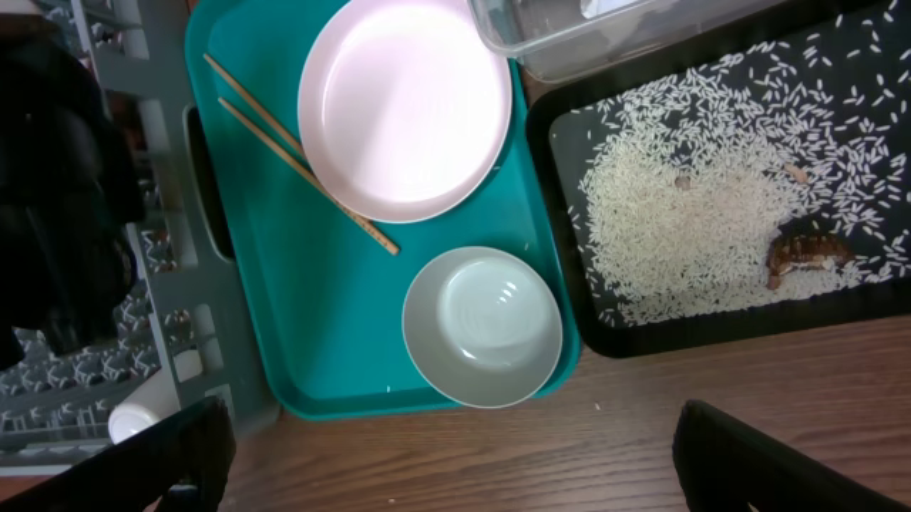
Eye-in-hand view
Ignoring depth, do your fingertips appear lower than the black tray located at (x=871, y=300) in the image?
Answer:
Yes.
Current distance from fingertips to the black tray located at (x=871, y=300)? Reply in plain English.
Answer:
31.6 centimeters from the fingertips.
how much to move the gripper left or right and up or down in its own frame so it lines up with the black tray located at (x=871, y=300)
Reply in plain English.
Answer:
Move the gripper 25.5 centimeters to the right and 7.1 centimeters down.
